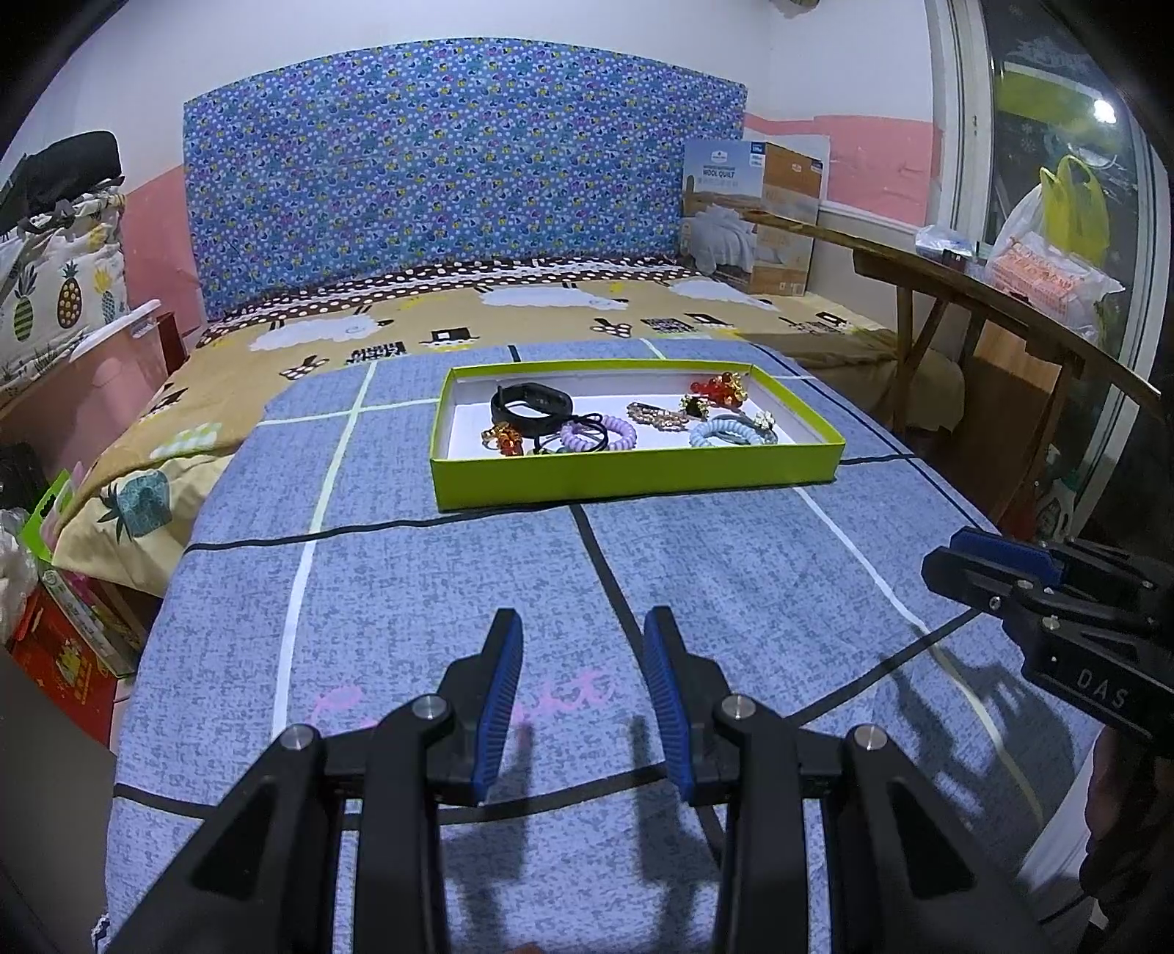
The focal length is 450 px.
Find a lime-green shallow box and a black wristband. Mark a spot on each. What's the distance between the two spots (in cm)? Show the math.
Lime-green shallow box: pixel (470, 475), depth ≈ 24.3 cm
Black wristband: pixel (552, 402), depth ≈ 34.7 cm
Offset in the image plane ≈ 7.4 cm
Depth offset = 34.7 - 24.3 = 10.4 cm
Distance = √(offset in the image plane² + depth offset²) = √(7.4² + 10.4²) = 12.8 cm
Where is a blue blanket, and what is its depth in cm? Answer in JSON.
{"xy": [323, 597], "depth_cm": 19.7}
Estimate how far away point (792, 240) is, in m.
1.17
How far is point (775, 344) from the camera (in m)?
0.78
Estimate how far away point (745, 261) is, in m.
1.20
